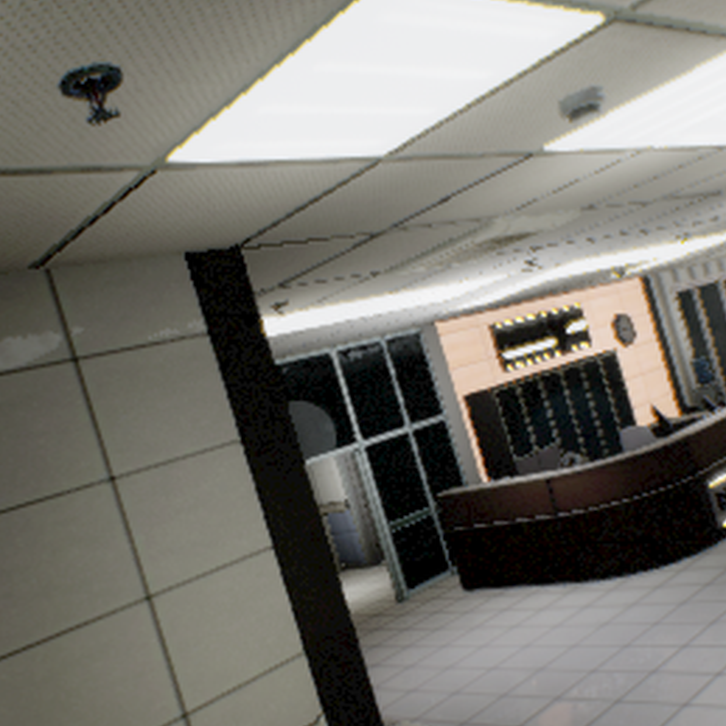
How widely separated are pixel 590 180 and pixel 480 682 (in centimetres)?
416

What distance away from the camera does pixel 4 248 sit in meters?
3.03

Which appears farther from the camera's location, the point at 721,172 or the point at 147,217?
the point at 721,172

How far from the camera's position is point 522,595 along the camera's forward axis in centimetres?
962

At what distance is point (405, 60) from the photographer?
2.52 metres

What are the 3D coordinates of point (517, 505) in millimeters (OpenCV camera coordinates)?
(1677, 1607, 9844)

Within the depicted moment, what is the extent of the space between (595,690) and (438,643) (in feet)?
8.36

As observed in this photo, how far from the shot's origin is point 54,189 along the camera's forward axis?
2.63 metres

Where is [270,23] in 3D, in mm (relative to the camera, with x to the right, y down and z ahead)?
(-210, -738, 2049)

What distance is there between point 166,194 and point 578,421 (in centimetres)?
1124

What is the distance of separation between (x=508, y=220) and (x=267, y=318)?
6.76ft

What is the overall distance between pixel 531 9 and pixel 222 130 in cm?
89

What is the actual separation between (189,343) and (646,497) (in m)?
6.56

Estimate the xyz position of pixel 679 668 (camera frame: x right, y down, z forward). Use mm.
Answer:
(2255, 2206, 6347)

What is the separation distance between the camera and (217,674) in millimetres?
3531

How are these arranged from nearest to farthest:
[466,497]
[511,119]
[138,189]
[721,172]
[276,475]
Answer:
1. [138,189]
2. [511,119]
3. [276,475]
4. [721,172]
5. [466,497]

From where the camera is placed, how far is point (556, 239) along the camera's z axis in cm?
743

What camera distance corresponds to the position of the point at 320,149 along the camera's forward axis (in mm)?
3074

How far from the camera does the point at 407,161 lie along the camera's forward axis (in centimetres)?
357

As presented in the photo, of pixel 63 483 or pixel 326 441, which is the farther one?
pixel 326 441

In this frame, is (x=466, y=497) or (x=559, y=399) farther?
(x=559, y=399)

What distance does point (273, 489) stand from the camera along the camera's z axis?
392 centimetres

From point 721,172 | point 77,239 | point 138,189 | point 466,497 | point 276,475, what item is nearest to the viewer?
point 138,189
